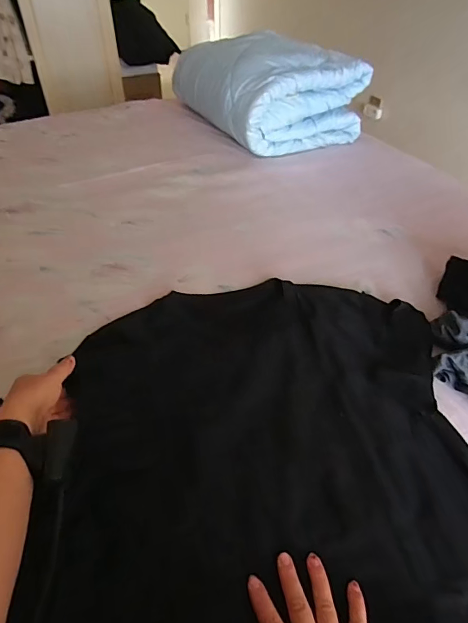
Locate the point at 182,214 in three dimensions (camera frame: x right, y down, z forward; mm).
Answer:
(-116, -222, 927)

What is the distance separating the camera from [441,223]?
86.7 cm

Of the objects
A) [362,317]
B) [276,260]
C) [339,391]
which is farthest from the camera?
[276,260]

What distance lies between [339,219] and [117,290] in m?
0.526

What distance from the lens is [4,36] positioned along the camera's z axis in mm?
1881

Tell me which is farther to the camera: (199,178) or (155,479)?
(199,178)

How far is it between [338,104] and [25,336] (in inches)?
40.49

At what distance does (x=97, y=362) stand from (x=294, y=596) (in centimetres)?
38.8

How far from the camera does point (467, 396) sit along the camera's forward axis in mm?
577

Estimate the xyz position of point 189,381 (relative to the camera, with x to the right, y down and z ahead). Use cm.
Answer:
(-6.8, 10.6, 61.4)

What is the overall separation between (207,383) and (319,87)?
0.925 metres

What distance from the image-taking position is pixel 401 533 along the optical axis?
463 mm

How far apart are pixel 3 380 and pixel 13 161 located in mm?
798

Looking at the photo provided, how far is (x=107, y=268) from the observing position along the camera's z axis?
79.0cm

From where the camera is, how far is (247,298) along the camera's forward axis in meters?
0.704

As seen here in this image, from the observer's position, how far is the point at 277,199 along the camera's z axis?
3.290ft

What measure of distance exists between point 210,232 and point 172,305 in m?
0.239

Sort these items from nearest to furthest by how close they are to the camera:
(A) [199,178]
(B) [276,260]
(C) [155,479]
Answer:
(C) [155,479]
(B) [276,260]
(A) [199,178]

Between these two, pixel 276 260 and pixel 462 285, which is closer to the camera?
pixel 462 285

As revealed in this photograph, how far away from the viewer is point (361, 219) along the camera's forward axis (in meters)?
0.932

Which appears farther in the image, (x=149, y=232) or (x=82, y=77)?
(x=82, y=77)

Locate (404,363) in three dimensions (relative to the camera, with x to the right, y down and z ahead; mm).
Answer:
(253, 77, 604)

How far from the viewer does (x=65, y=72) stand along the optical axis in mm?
2054
